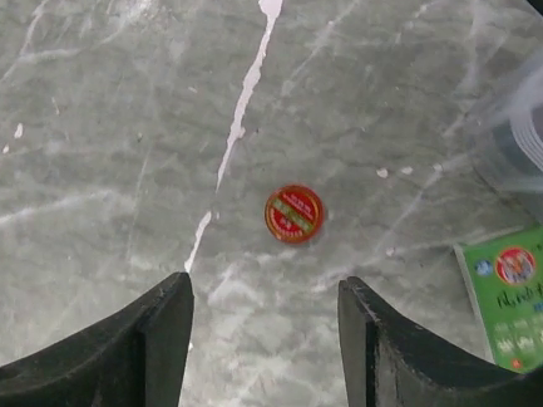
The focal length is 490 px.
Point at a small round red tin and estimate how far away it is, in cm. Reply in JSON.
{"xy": [294, 214], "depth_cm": 21.7}
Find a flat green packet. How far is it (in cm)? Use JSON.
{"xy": [521, 298], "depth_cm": 19.6}
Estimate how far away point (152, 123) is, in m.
0.23
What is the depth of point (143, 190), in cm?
23.1
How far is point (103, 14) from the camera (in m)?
0.23
